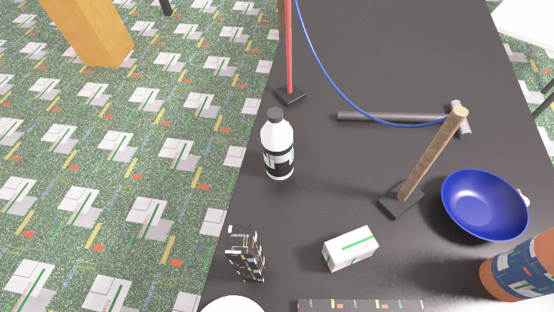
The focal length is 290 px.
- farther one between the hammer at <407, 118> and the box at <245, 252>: The hammer
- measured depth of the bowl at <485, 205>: 60.7 centimetres
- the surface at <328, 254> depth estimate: 52.8 centimetres
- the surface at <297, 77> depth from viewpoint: 87.1 centimetres
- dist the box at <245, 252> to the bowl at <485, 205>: 53.0 centimetres
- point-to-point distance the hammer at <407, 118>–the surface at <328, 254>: 41.9 centimetres
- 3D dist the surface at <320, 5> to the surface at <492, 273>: 100.6 centimetres
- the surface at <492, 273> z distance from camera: 49.9 centimetres
